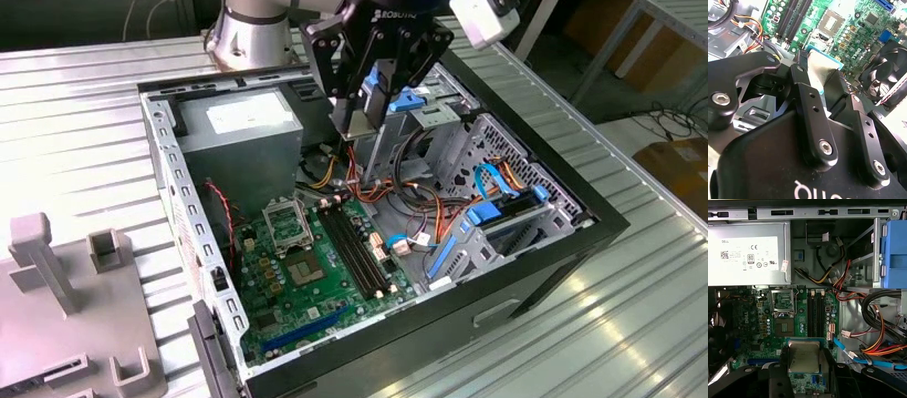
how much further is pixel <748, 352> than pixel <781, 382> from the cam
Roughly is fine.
Behind pixel <781, 382>, at a greater camera distance, sits pixel <748, 352>, by 28 cm.
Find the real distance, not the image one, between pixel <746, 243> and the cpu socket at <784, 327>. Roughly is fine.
The direct distance between pixel <746, 243> and the cpu socket at <784, 327> works out to 21 cm.
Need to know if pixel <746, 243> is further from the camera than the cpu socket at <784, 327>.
Nope.
